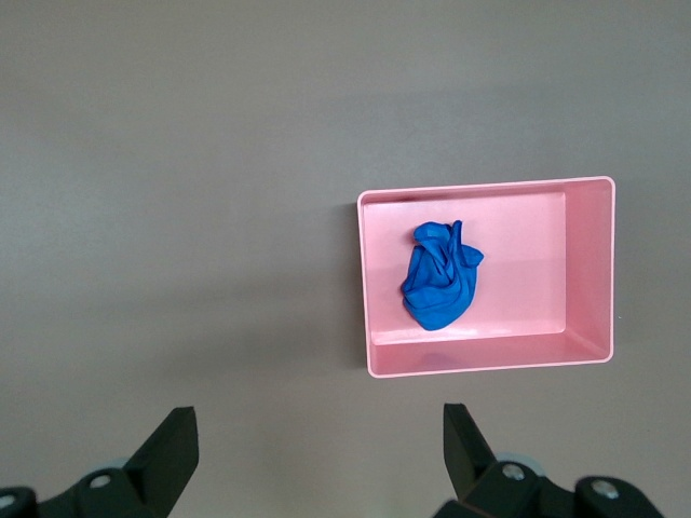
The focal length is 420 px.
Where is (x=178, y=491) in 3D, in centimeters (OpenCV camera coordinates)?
(-5.4, 7.3, 13.1)

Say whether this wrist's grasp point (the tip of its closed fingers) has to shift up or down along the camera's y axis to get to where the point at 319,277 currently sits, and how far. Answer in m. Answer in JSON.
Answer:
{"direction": "up", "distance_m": 0.034}

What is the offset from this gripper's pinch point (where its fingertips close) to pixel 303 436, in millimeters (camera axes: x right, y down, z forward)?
(-59, 219, 495)

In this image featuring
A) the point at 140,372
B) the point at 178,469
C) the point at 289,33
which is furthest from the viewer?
the point at 140,372

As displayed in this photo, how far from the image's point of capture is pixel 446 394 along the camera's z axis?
65.0cm

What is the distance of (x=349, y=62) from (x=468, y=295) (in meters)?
0.370

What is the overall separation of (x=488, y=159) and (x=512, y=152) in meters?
0.036

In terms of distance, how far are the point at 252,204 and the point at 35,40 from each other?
14.81 inches

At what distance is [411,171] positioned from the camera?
606mm

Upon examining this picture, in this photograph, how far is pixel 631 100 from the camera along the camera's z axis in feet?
1.947

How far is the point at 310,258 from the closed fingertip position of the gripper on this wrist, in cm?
46.5

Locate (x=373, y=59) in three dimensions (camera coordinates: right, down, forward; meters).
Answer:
(0.035, -0.283, 0.586)

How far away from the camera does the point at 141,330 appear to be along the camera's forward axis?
0.636 metres

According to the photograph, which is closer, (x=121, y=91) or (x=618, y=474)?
(x=121, y=91)

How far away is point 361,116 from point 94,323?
508 mm

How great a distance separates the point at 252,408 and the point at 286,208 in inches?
12.45

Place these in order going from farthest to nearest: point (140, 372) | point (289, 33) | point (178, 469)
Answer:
point (140, 372), point (289, 33), point (178, 469)

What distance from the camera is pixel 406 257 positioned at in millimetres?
623

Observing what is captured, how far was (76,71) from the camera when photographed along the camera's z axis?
587mm

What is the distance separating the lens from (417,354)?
603 millimetres

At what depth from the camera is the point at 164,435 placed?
0.128 m

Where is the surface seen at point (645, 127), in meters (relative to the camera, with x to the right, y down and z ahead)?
(0.429, -0.192, 0.598)

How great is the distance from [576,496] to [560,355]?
0.531 metres

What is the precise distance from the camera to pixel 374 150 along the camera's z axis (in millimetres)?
602

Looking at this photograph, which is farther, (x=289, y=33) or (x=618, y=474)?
(x=618, y=474)

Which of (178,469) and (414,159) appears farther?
(414,159)

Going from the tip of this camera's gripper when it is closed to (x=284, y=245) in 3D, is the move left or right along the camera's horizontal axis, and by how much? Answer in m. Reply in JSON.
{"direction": "left", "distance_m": 0.083}
